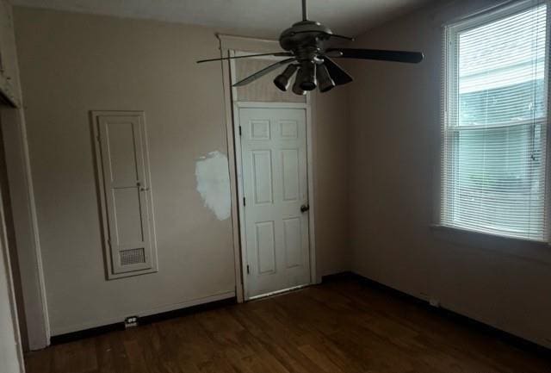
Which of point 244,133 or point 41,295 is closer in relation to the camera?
point 41,295

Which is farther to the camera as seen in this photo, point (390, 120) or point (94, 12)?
point (390, 120)

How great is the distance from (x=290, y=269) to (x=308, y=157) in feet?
4.26

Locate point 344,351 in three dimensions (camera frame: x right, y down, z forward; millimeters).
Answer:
(536, 1279, 2713)

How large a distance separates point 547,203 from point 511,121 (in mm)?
638

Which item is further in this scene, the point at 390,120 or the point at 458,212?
the point at 390,120

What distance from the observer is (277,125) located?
3.81 m

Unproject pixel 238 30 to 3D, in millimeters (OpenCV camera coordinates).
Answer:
(-366, -1559, 3508)

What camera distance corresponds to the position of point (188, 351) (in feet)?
9.27

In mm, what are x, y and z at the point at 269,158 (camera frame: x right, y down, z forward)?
(-61, -300, 3814)

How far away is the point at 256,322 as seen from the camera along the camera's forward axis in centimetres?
327

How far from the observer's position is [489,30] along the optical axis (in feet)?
8.79

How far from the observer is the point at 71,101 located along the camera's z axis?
9.76 ft

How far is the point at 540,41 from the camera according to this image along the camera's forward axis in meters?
2.39

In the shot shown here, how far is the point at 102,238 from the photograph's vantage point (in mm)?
3133

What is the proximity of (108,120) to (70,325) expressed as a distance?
5.97ft

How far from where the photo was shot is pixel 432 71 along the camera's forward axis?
10.2 ft

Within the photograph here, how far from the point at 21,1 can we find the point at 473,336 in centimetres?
443

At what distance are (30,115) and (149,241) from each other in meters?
1.43

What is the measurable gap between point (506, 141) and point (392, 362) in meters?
1.84

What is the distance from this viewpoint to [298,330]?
308cm
